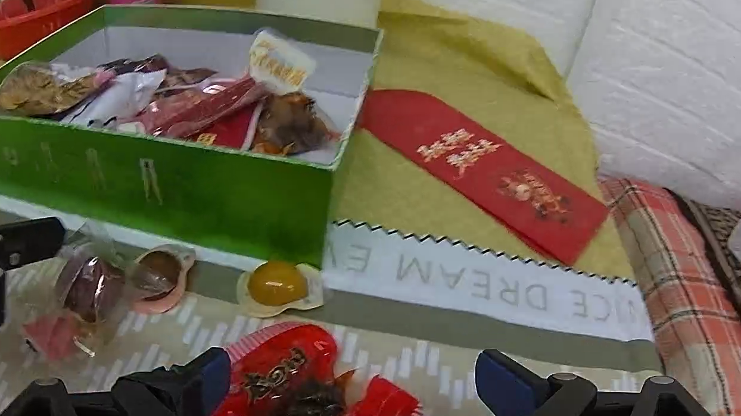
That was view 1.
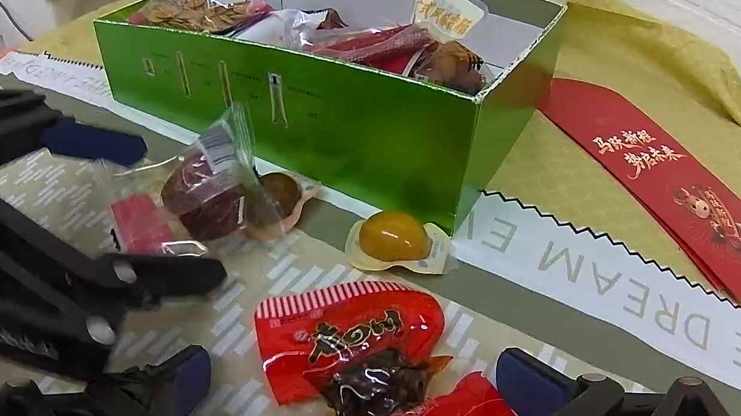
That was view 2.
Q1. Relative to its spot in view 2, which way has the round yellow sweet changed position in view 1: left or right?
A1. left

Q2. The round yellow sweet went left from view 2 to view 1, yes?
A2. yes

